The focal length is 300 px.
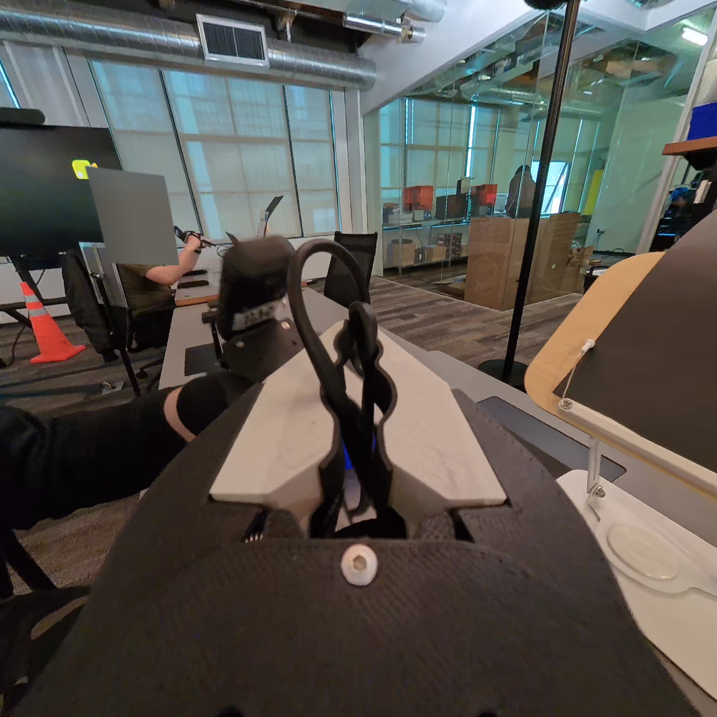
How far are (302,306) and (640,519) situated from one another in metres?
0.536

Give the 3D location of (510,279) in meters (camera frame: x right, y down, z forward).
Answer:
(1.614, -0.837, 3.190)

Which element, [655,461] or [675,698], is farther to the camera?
[655,461]

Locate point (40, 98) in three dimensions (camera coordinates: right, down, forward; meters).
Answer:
(-3.320, -2.708, 3.137)

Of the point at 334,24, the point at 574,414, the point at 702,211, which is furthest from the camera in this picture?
the point at 334,24

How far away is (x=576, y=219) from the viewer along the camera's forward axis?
3.344 m

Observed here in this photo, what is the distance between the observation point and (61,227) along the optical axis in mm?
2690

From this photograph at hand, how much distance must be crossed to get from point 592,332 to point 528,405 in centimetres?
30.5

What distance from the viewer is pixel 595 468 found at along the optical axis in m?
0.394

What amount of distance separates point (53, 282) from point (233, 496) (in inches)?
191.84

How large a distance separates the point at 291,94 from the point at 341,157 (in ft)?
3.379

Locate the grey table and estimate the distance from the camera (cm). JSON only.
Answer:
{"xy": [438, 360], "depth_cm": 85.9}

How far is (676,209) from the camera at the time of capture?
2918 mm

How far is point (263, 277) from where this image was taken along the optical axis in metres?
0.176

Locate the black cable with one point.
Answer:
(314,354)

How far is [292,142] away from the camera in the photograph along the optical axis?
453.2 centimetres

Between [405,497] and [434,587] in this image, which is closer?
[434,587]

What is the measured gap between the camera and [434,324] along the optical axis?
122.11 inches

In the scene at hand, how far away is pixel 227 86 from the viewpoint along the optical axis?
13.104ft
